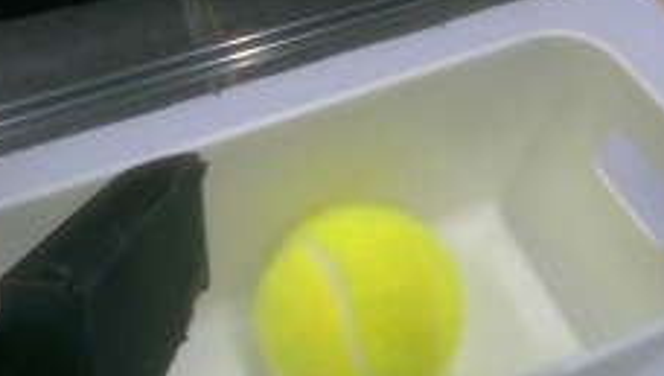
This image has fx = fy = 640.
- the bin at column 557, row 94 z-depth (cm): 21.2
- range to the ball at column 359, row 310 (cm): 19.3
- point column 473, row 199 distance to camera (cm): 25.3
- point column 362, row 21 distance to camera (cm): 129.7
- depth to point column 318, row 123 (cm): 18.8
